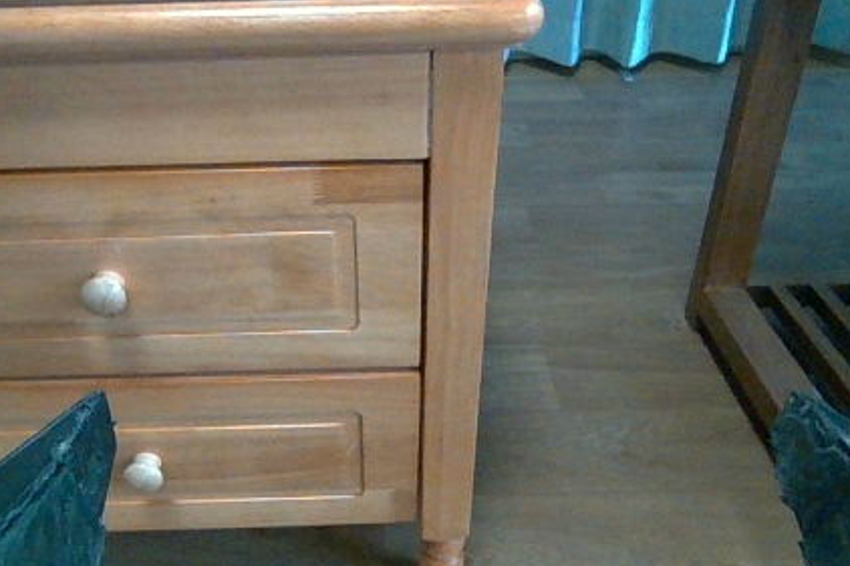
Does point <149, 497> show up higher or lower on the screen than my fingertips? lower
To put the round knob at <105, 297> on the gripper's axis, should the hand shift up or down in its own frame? down
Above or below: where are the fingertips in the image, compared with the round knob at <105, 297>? below
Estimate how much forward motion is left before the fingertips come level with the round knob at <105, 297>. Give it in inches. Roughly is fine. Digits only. 12
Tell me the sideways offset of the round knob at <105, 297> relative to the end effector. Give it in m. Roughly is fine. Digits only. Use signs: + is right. -0.16
